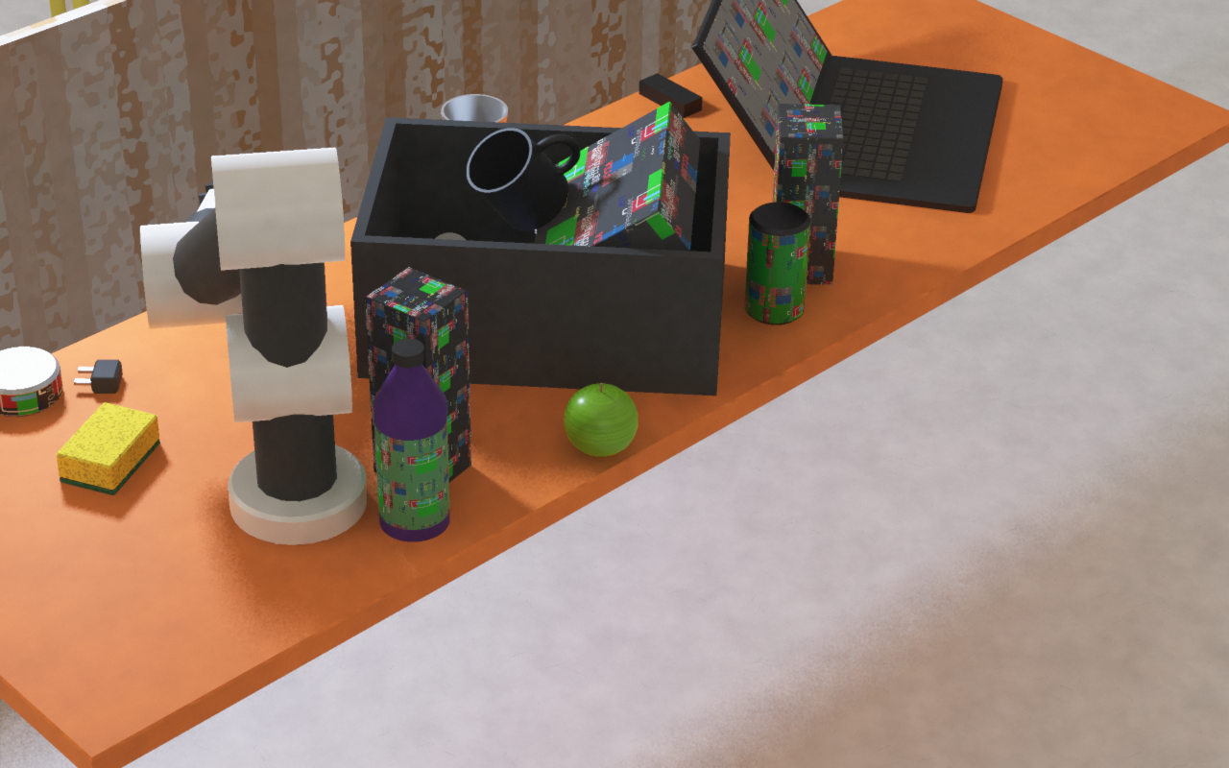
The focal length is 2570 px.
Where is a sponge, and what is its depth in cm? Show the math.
Pixel: (108, 448)
Endpoints: (75, 485), (141, 411)
Size in pixels = sqrt((141 - 75)**2 + (485 - 411)**2) = 99 px
Real size ~ 10.3 cm
Distance = focal length * real size / size in pixels = 2570 * 10.3 / 99 = 267.4 cm
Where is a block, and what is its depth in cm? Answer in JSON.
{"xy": [670, 92], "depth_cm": 320.3}
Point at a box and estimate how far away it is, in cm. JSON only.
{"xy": [632, 188], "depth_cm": 266.7}
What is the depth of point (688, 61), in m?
3.834
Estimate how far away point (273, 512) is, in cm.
247.2
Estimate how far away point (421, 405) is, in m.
2.412
